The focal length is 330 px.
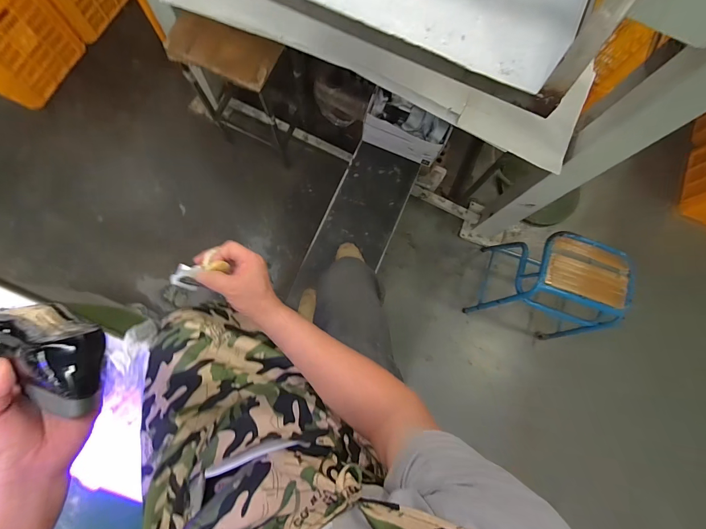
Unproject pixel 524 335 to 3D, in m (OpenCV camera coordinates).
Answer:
(0.746, 0.312, 1.441)

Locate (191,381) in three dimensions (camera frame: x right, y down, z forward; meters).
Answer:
(-0.273, 0.198, 0.559)

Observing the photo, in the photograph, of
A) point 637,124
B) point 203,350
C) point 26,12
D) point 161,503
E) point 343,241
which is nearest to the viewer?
point 161,503

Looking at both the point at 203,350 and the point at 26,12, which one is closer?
the point at 203,350

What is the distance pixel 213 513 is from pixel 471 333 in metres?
1.285

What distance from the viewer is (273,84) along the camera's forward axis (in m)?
1.341

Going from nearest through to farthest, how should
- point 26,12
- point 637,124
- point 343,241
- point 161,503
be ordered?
point 161,503, point 637,124, point 343,241, point 26,12

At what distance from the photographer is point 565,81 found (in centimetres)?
41.3

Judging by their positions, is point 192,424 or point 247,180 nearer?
point 192,424

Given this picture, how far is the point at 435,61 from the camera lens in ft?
1.475

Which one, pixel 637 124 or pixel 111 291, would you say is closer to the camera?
pixel 637 124

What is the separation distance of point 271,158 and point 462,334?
1.189m

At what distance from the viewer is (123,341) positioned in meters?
0.664

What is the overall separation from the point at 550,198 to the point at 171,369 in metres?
1.252

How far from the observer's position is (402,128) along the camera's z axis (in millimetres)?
1152

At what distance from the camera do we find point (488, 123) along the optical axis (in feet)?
2.983

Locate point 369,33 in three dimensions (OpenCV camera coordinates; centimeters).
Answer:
(2.3, -32.2, 46.1)

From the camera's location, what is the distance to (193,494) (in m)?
0.444

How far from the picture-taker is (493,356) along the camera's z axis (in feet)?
4.700

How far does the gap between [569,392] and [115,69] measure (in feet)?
8.795

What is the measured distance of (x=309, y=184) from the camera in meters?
1.537

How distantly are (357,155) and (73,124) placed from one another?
1.355 m

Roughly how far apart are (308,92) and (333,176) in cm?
36.2
